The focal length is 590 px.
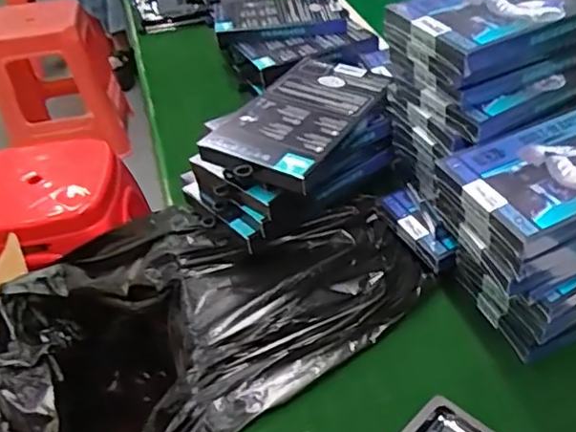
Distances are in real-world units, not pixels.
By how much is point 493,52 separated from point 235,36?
45.1cm

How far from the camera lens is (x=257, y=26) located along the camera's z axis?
788 mm

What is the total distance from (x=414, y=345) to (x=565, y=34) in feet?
0.837

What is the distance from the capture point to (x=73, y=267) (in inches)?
31.50

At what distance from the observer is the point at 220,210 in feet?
1.675

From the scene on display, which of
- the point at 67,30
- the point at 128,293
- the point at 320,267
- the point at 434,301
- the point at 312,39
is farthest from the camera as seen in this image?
the point at 67,30

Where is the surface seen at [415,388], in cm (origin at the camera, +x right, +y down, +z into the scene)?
(9.4, 12.8, 42.3)

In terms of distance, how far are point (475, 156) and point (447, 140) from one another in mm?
41

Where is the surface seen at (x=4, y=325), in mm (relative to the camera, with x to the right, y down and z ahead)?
(-375, 149, 856)

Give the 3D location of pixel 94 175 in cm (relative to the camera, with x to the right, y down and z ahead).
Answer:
(-39.1, -8.1, 129.7)

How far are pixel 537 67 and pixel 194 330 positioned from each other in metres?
0.334

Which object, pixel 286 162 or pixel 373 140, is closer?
pixel 286 162

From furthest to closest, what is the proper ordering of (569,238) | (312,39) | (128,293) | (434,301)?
(312,39) → (128,293) → (434,301) → (569,238)

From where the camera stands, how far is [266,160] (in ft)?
1.493

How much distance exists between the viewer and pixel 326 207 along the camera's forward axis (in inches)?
21.09

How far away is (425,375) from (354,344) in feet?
0.190

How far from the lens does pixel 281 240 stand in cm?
52.9

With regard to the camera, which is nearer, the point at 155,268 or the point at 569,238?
the point at 569,238

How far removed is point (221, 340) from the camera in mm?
461

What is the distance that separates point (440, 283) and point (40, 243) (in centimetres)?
89.9

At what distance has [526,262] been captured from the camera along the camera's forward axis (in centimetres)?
34.1

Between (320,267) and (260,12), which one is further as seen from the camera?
(260,12)

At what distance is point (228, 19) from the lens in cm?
79.0
